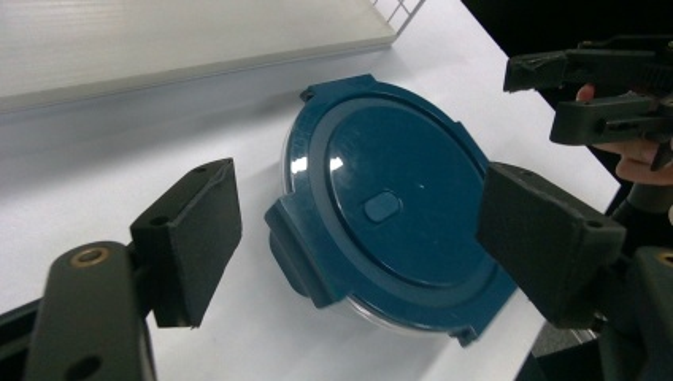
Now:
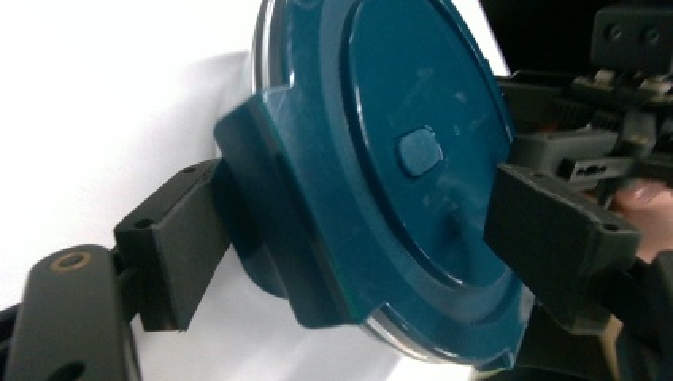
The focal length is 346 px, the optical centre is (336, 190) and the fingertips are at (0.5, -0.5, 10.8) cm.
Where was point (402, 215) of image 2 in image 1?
[368, 246]
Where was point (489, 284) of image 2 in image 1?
[459, 286]
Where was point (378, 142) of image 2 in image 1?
[348, 206]
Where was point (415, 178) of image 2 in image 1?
[377, 223]
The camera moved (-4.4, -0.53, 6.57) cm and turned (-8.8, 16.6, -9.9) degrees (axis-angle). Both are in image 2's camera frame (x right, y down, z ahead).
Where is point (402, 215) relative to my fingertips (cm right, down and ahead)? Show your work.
Same point in image 1: (368, 246)
Lens distortion: small
Without the rotation = (368, 246) rotated by (8.8, -16.6, 9.9) degrees = (262, 189)
Shift in x = 262 - 402 = -140 px
Pixels from centre = 262 - 336 = -74 px
Depth = (focal length · move right - pixels from centre · move ahead) / shift = (346 · (-4.4) - (-74) · 6.57) / (-140) = (-1522.4 - (-486.18)) / (-140) = -1036.22 / (-140) = 7.4 cm
Right of the camera = (x - centre x) · depth / focal length = (402 - 336) · 7.4 / 346 = 1.4 cm
Down from the camera = (y - centre y) · depth / focal length = (215 - 190) · 7.4 / 346 = 0.5 cm
From the fingertips = (right, down, depth) - fingertips = (1.4, 0.5, 7.4) - (0.5, -0.5, 10.8) = (0.9, 1.0, -3.4) cm
Would closing now pinch that exact spot? maybe
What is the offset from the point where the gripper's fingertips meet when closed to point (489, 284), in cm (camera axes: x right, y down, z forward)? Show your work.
Same point in image 1: (459, 286)
Lens distortion: small
Without the rotation = (459, 286) rotated by (8.8, -16.6, 9.9) degrees = (340, 237)
Shift in x = 340 - 489 = -149 px
Pixels from centre = 340 - 336 = 4 px
Depth = (focal length · move right - pixels from centre · move ahead) / shift = (346 · (-4.4) - 4 · 6.57) / (-149) = (-1522.4 - 26.28) / (-149) = -1548.68 / (-149) = 10.4 cm
Right of the camera = (x - centre x) · depth / focal length = (489 - 336) · 10.4 / 346 = 4.6 cm
Down from the camera = (y - centre y) · depth / focal length = (284 - 190) · 10.4 / 346 = 2.8 cm
From the fingertips = (right, down, depth) - fingertips = (4.6, 2.8, 10.4) - (0.5, -0.5, 10.8) = (4.1, 3.3, -0.4) cm
Would closing now pinch that exact spot? no
